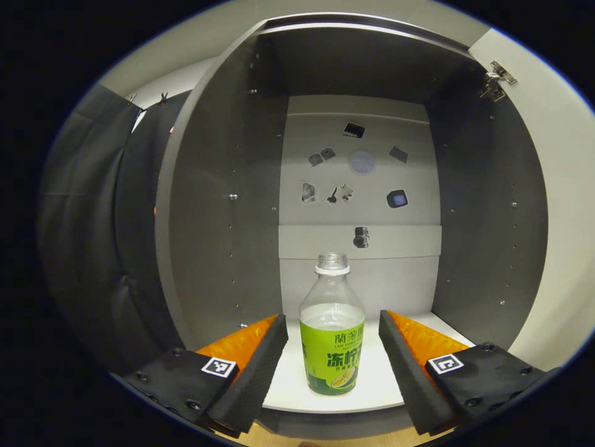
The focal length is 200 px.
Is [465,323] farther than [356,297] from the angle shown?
Yes

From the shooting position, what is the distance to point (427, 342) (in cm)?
7.7

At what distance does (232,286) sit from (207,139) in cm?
17.2

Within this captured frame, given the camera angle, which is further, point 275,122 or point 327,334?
point 275,122

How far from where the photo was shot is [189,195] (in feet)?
0.461

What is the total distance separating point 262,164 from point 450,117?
41.9cm

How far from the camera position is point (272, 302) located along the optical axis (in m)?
0.343

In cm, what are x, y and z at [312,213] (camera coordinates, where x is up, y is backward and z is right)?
(2.3, -41.2, 3.0)

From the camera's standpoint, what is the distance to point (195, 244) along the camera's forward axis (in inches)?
5.84

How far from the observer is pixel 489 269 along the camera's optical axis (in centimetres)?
19.9

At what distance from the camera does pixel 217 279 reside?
0.178 m

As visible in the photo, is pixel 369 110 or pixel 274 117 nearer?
pixel 274 117

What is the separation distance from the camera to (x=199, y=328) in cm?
13.2

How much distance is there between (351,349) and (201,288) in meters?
0.149

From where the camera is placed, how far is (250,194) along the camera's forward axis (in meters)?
0.266

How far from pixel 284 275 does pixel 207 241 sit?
0.885 ft

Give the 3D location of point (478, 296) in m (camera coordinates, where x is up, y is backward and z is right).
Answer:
(-0.147, -0.211, 0.304)

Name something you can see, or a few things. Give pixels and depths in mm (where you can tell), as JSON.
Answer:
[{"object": "clear bottle", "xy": [333, 335]}, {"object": "grey cabinet", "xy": [226, 205], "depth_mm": 202}, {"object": "door", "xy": [579, 205]}]
